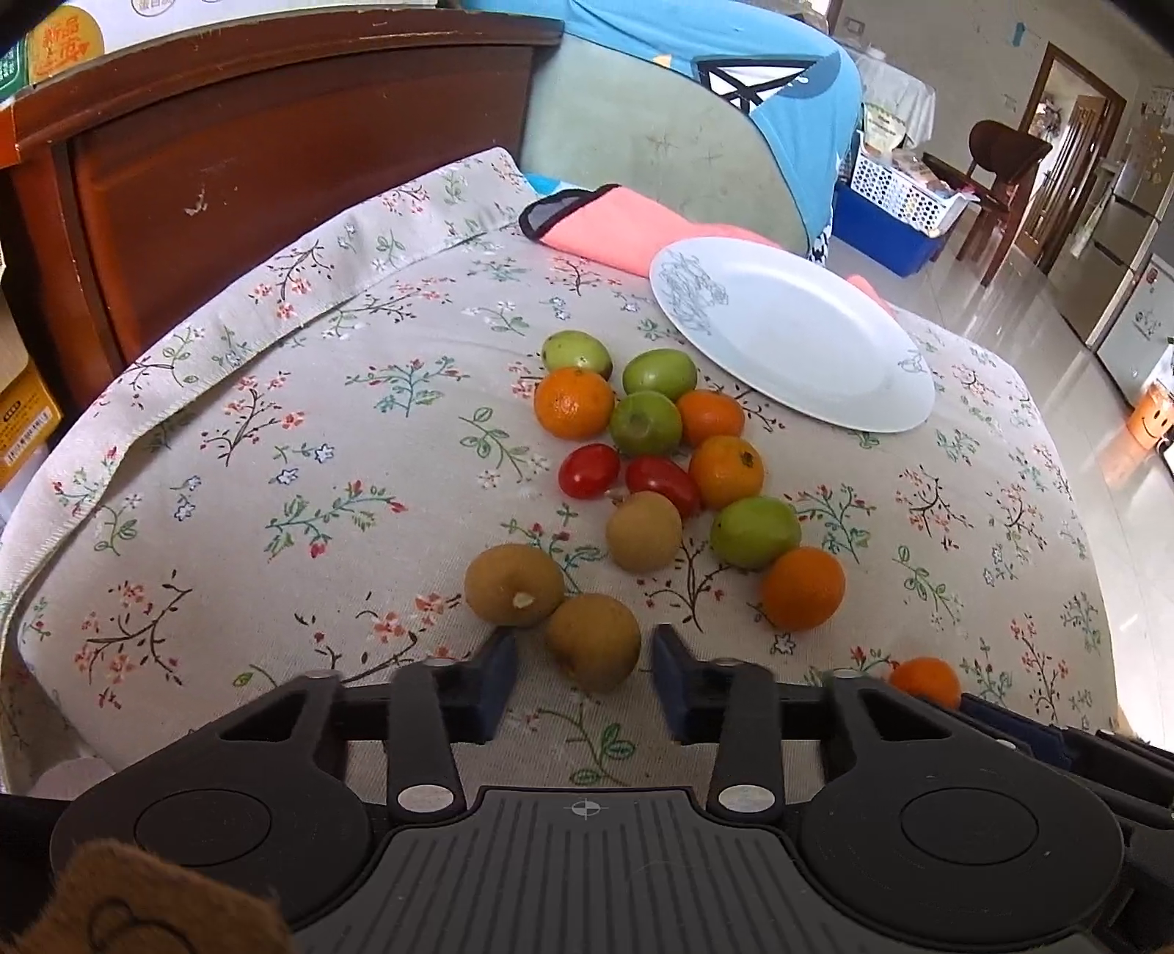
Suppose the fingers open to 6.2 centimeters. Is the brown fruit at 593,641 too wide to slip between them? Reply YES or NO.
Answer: NO
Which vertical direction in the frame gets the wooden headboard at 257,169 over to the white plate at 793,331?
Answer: Down
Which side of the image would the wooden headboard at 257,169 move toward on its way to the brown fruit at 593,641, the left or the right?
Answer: Right
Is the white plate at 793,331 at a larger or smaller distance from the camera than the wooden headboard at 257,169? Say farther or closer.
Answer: Farther
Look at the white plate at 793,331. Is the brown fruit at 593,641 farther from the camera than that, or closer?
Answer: Closer
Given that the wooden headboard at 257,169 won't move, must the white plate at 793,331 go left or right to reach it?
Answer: Left
